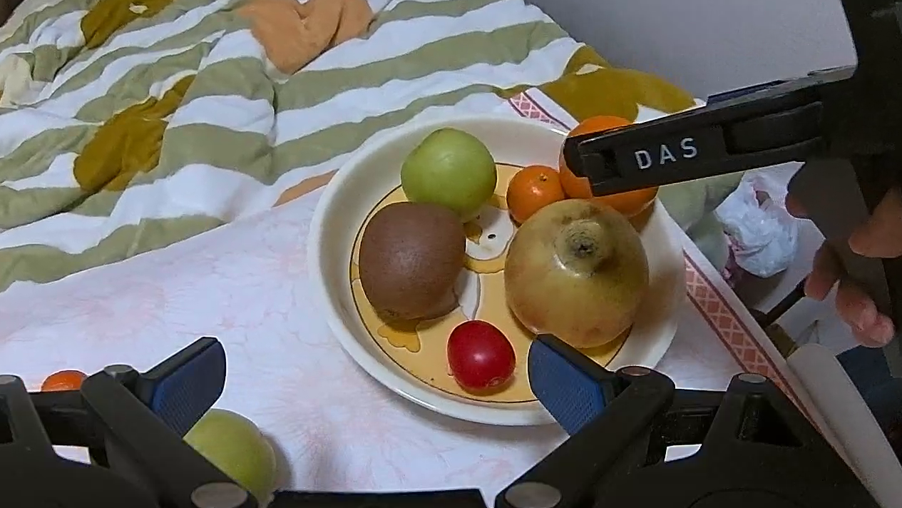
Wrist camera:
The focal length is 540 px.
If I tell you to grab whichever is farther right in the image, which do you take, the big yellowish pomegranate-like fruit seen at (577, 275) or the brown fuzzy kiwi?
The big yellowish pomegranate-like fruit.

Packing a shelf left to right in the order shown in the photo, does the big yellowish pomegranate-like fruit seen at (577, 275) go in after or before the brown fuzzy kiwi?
After.

